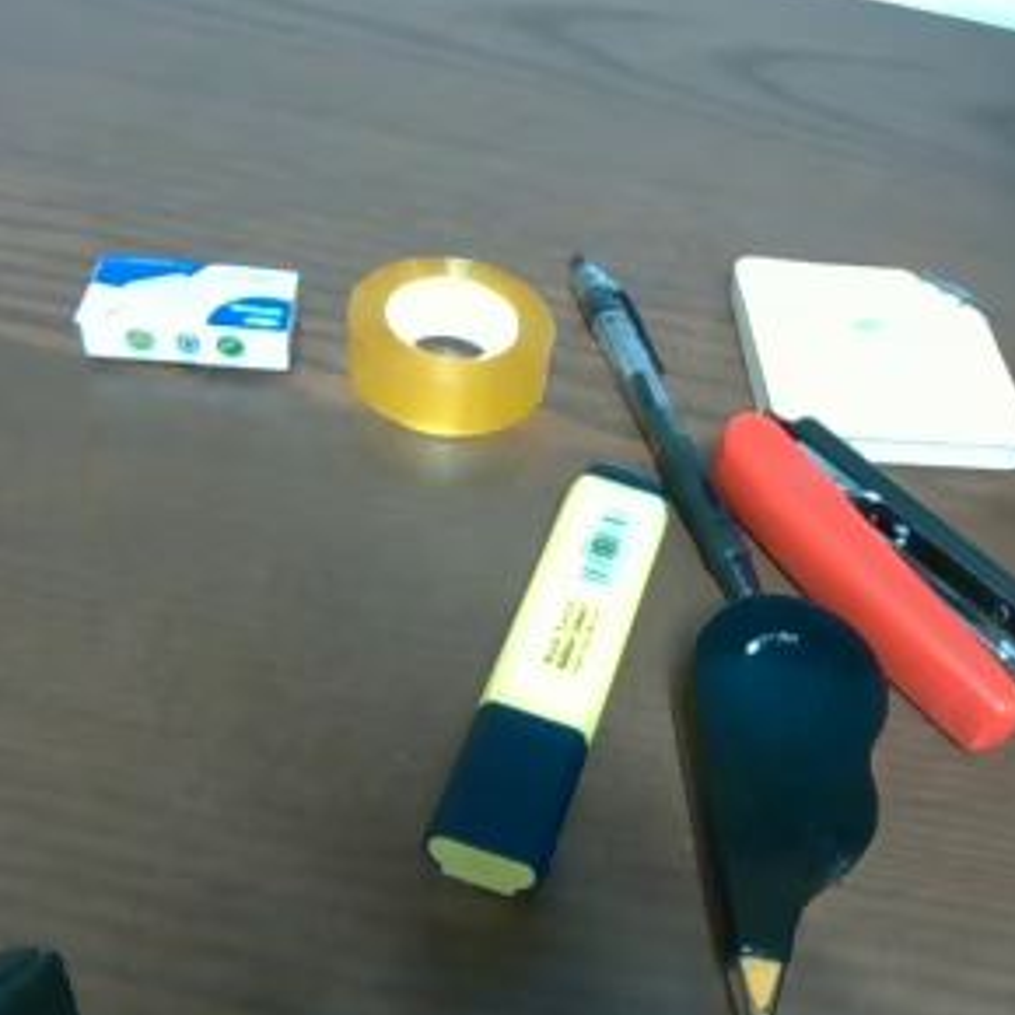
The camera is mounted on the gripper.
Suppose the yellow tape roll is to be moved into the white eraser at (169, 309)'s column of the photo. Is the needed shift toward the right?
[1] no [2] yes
[1] no
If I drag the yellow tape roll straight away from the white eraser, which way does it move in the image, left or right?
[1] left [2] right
[2] right
